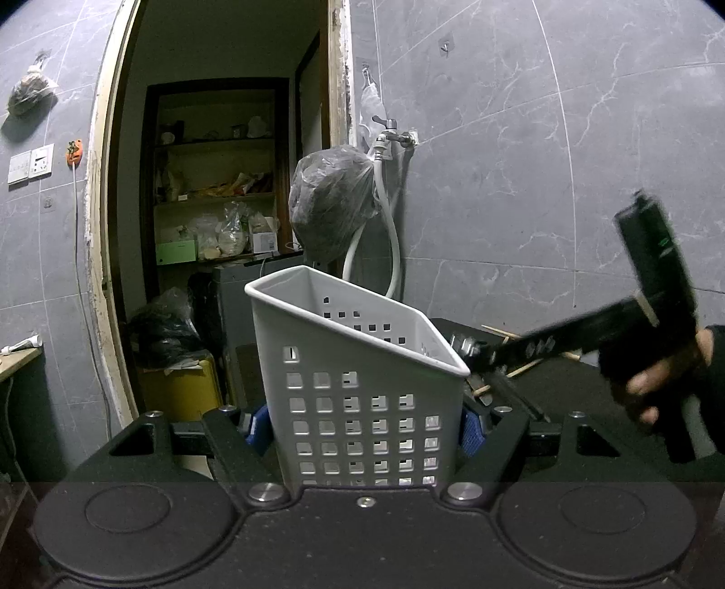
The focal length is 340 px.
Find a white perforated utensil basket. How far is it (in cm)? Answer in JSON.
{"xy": [358, 376], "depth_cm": 10.7}
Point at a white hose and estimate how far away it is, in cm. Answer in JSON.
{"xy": [395, 253], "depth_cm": 90.3}
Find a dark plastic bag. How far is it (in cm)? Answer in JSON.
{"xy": [333, 209], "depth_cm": 76.1}
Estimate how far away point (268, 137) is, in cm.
187.5
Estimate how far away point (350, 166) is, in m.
0.74
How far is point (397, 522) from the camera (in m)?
0.05
